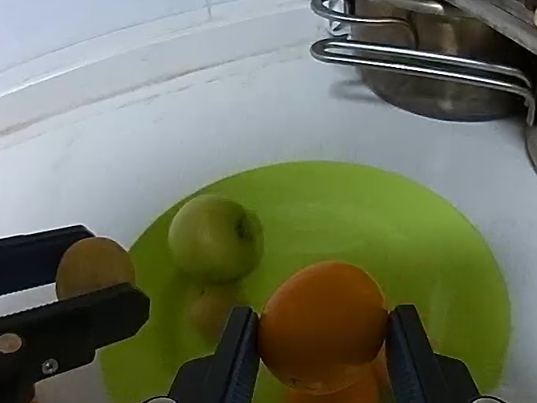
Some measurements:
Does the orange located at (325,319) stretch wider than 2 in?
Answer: No
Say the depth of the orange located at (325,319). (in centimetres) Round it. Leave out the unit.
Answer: 11
